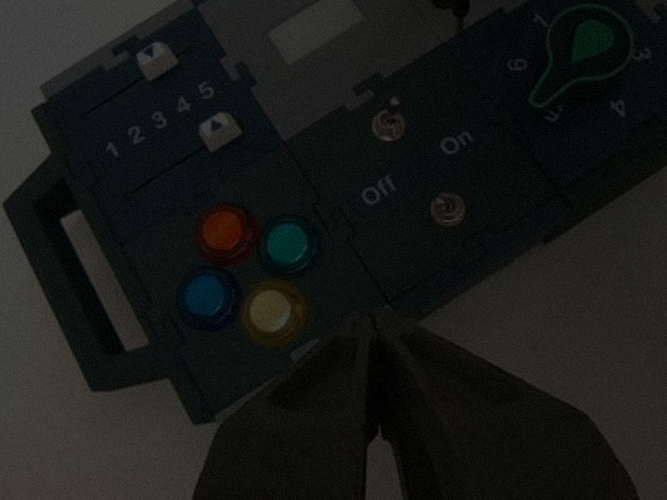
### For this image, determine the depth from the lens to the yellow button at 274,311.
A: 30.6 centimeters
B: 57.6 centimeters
A

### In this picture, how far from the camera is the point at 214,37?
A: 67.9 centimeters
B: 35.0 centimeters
B

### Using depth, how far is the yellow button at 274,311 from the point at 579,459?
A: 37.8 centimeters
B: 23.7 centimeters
B

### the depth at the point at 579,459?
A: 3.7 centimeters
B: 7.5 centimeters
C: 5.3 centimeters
B

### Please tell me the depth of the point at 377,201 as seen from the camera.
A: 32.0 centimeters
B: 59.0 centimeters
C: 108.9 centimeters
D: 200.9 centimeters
A

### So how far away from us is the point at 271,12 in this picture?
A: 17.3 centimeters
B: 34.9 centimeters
B

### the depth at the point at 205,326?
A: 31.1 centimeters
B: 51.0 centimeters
A

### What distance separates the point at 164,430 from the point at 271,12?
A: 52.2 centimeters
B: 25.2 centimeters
B

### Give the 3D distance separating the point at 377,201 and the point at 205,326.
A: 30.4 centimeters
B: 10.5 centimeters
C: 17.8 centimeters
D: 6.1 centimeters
B

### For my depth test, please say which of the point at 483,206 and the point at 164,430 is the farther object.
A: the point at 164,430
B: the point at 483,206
A

